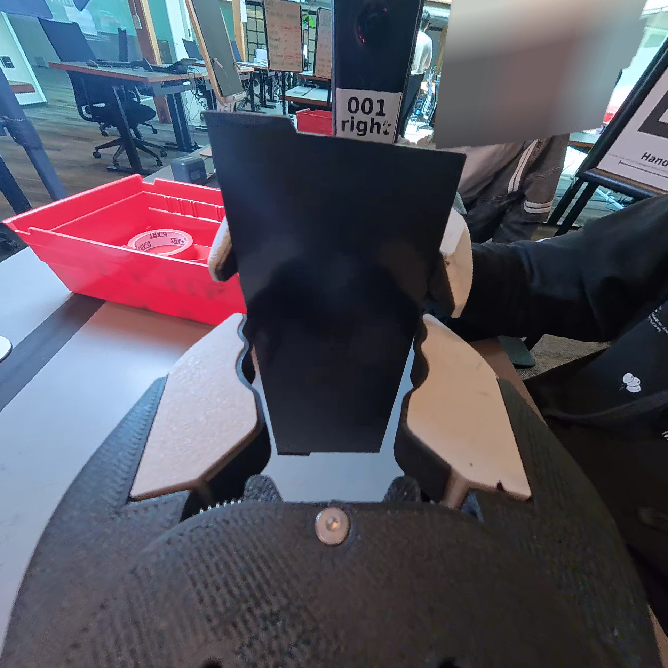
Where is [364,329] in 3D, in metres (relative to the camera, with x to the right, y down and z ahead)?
(0.013, -0.002, 0.119)

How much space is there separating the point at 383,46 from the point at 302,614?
0.222 metres

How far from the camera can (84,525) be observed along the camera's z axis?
5.3 cm

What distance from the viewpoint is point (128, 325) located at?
36.0cm

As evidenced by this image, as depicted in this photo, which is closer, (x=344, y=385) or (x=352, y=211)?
(x=352, y=211)

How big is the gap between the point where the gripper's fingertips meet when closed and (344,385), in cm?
3.5

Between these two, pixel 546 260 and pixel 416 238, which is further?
pixel 546 260

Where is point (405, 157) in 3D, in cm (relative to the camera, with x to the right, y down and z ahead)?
(2.0, -5.0, 7.9)

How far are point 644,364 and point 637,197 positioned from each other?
483mm

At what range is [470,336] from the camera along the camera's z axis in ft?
1.299

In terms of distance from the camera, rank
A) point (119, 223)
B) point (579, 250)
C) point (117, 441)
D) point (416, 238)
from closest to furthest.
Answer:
point (117, 441)
point (416, 238)
point (579, 250)
point (119, 223)

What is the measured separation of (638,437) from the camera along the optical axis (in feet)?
0.821

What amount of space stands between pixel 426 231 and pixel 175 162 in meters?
0.799

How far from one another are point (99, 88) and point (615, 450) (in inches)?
155.79

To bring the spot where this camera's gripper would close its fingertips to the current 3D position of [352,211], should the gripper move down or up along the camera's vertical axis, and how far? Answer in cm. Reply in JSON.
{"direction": "up", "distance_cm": 2.9}

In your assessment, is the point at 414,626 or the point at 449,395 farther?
the point at 449,395

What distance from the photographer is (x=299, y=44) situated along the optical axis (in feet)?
6.108

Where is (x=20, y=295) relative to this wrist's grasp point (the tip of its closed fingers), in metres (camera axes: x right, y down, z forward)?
(-0.423, -0.042, 0.234)

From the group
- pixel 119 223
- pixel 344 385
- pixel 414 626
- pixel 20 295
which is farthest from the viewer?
pixel 119 223

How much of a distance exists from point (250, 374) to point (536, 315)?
0.387 m

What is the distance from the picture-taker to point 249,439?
0.227 feet

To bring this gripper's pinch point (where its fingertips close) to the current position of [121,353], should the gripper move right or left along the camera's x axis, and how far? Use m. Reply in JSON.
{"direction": "left", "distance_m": 0.248}

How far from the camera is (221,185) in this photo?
8.4 cm

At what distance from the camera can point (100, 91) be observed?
2504 millimetres

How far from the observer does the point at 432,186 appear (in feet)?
0.274

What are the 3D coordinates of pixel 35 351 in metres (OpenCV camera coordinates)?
(-0.337, 0.020, 0.317)

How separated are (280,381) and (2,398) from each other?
332mm
